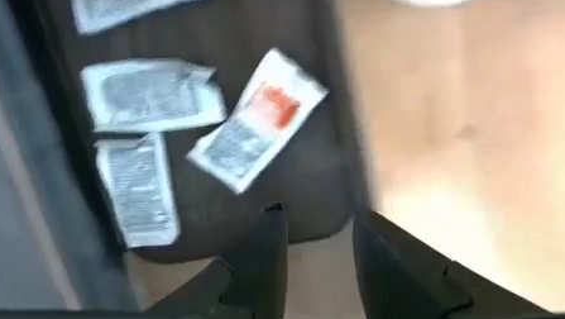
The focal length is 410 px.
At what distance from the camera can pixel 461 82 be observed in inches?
6.77

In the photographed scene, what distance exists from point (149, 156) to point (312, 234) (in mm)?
84

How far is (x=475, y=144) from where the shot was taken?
178 millimetres

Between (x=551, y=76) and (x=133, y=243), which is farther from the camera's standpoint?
(x=133, y=243)

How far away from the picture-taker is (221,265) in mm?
72

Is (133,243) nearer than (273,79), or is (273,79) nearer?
(273,79)

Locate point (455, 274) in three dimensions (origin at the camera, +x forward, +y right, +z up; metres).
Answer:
(0.068, 0.029, -0.019)

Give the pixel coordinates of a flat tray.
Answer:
[252,209]

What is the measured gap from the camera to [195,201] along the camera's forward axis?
196 mm

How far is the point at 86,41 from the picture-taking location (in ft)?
0.579

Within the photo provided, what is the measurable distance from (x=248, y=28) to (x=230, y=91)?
28mm

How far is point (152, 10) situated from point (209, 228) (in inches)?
3.99

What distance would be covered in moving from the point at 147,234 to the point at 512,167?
173 millimetres

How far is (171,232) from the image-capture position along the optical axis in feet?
0.658

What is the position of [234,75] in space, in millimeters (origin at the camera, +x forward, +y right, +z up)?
(177, -21, 36)

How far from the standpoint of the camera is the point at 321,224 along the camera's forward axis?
0.195 meters

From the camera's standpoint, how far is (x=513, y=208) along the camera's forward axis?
7.24 inches

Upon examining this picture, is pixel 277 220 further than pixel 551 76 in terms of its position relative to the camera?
No
